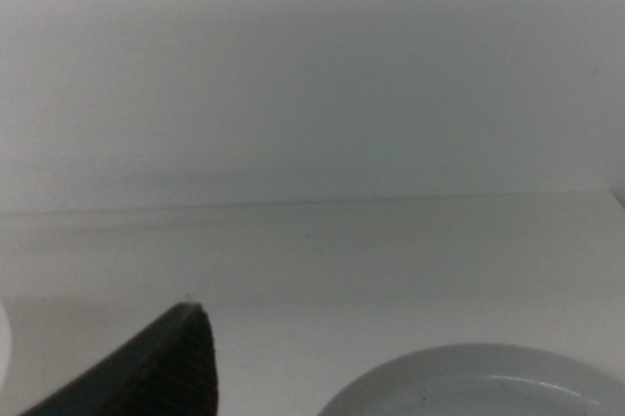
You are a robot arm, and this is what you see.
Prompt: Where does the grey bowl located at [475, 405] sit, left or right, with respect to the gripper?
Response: I'd say right.

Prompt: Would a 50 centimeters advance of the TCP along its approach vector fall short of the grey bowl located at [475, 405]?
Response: No.

